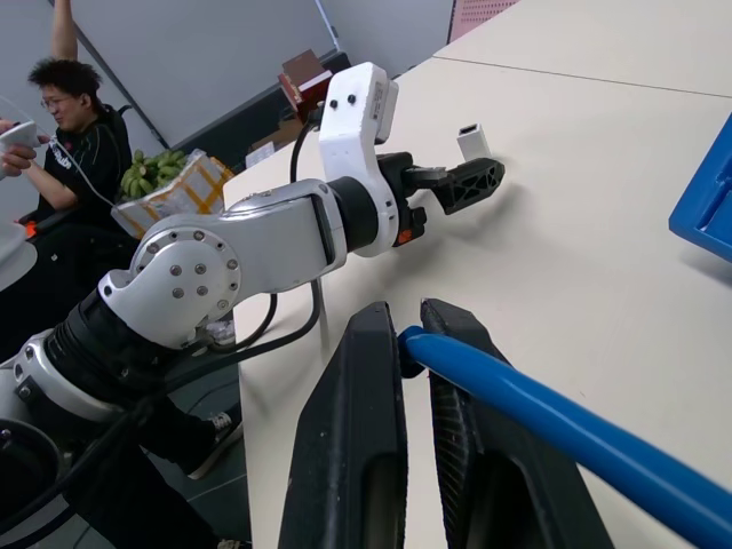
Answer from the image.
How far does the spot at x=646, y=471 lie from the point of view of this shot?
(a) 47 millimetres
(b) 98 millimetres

a

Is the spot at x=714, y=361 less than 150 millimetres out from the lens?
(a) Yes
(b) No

b

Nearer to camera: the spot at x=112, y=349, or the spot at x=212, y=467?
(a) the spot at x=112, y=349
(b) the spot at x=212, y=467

a

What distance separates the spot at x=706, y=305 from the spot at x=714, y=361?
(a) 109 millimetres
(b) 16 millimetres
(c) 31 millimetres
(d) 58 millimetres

c

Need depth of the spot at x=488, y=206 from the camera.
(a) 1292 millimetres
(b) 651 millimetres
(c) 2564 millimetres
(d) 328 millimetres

d

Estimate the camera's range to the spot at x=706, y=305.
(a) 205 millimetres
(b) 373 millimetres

a

